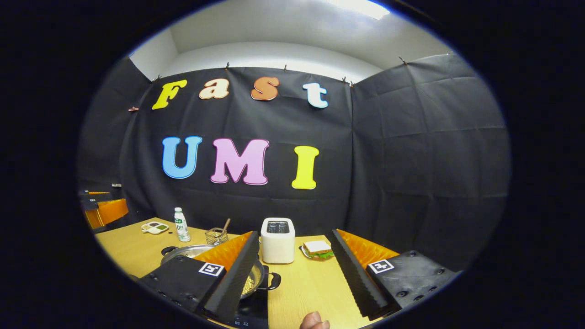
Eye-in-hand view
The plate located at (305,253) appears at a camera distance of 22.0 inches.
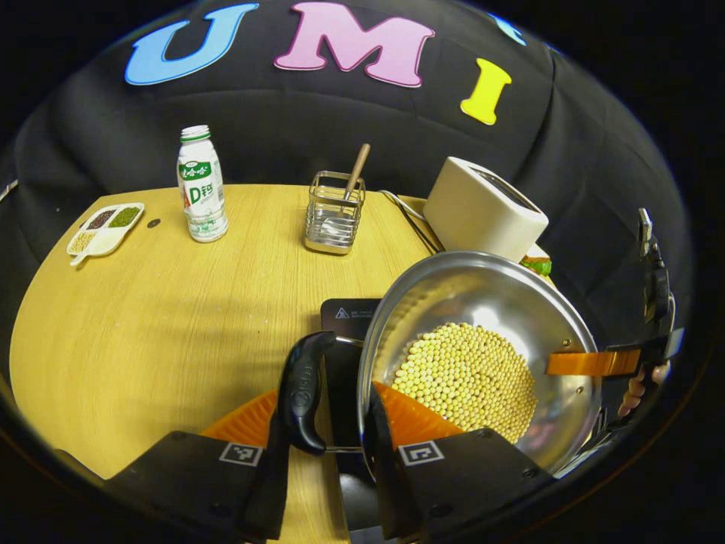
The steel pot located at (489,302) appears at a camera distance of 9.3 inches.
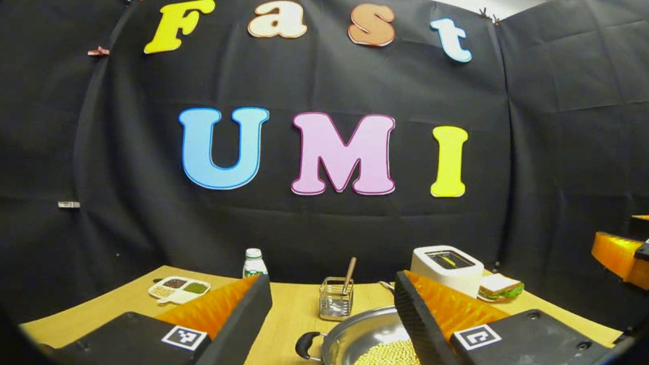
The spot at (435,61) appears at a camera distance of 35.3 inches.
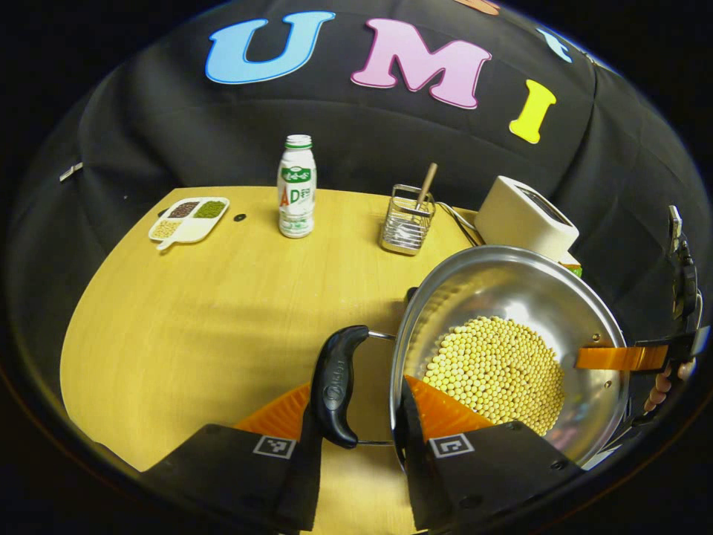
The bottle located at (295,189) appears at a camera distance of 13.6 inches.
